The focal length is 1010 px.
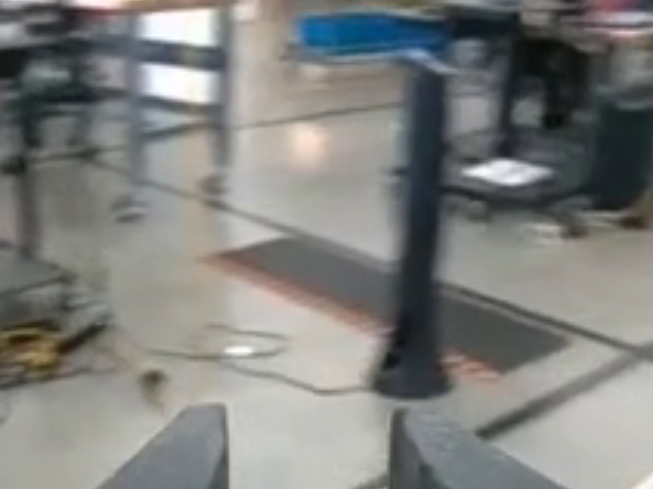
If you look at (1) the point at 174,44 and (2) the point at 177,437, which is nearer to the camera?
(2) the point at 177,437

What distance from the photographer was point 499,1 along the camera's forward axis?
14.076 ft

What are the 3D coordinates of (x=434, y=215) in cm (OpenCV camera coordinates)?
(29.3, -8.0, 285.2)

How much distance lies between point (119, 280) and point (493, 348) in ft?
4.625

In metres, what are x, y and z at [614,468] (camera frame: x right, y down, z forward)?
(0.724, 0.574, 2.621)

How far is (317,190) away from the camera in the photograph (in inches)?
192.16

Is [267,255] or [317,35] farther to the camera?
[317,35]

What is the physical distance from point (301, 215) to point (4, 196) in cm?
131.7

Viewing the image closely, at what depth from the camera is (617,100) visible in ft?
14.301

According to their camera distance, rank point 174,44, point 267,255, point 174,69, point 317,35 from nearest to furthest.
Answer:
point 267,255 < point 174,44 < point 174,69 < point 317,35

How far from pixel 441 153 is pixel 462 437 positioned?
2730 mm

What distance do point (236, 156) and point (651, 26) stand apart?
2.094 meters

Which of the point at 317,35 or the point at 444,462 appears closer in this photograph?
the point at 444,462

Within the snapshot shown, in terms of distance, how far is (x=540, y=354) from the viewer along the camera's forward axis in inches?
127.33

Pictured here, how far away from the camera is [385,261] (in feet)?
13.049

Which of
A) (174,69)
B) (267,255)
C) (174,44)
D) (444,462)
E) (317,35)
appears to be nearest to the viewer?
(444,462)

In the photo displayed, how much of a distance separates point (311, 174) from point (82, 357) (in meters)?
2.209

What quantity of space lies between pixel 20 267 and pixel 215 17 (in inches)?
64.07

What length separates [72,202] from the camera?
437.4 cm

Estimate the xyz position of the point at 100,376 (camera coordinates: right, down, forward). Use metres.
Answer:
(-0.697, 0.404, 3.015)

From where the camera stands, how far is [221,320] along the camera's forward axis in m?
3.423

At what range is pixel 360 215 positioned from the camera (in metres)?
4.528

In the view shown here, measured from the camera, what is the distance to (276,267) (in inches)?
154.39
